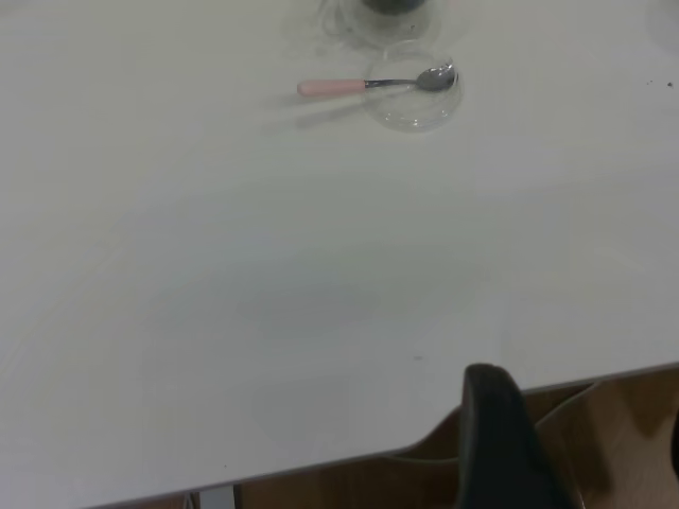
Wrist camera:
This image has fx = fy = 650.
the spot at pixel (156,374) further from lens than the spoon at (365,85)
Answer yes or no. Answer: No.
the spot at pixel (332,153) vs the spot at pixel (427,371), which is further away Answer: The spot at pixel (332,153).
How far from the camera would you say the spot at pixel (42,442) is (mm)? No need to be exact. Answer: 454 mm.
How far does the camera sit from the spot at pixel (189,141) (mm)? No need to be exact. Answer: 557 mm.
